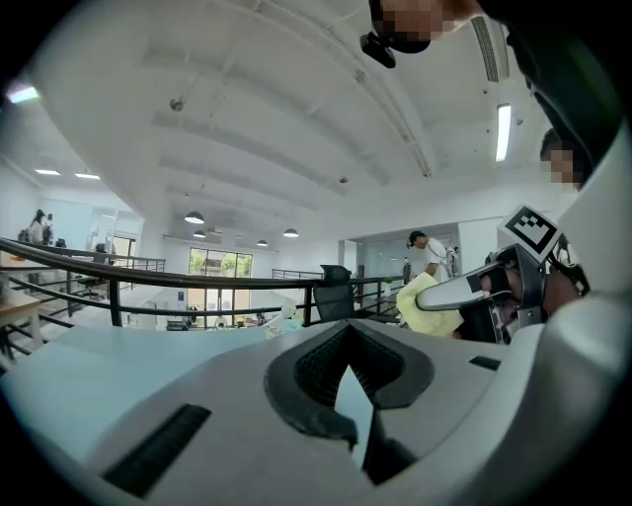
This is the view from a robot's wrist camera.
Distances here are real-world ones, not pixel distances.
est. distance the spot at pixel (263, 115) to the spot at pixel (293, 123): 0.61m
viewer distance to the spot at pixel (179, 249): 4.93m
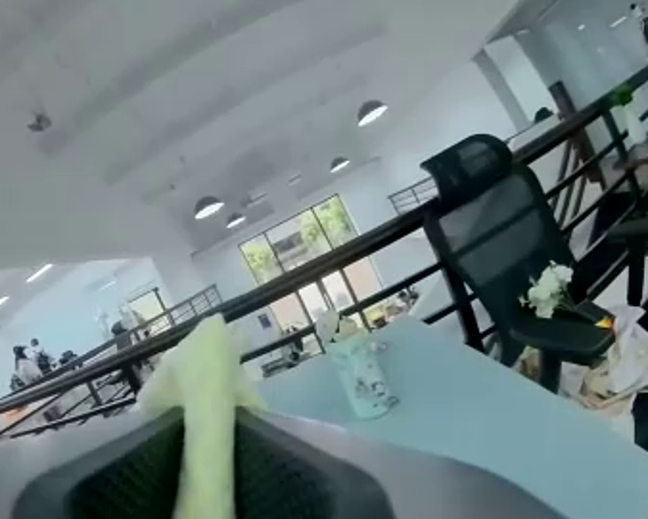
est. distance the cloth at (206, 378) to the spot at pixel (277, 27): 4.57m
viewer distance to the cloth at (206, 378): 0.09m
